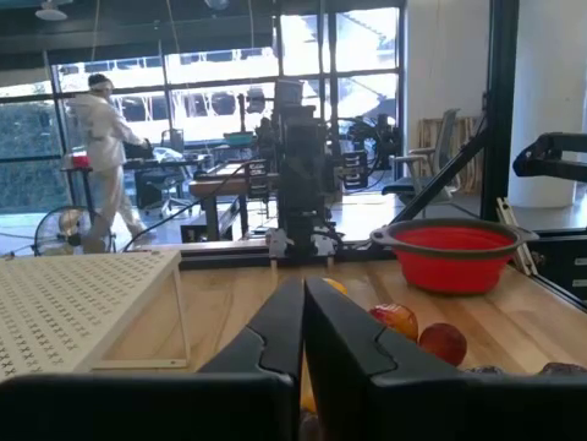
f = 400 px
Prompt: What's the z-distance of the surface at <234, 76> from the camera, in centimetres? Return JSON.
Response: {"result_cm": 413.4}

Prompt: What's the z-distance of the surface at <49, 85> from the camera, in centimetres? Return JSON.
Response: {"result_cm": 423.5}

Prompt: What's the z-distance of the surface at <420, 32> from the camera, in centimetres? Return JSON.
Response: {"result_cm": 373.0}

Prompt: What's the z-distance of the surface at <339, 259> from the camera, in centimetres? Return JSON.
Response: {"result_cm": 78.0}

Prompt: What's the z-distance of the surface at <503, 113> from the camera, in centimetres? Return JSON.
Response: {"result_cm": 71.2}

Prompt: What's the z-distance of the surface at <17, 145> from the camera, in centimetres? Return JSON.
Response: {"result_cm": 432.7}

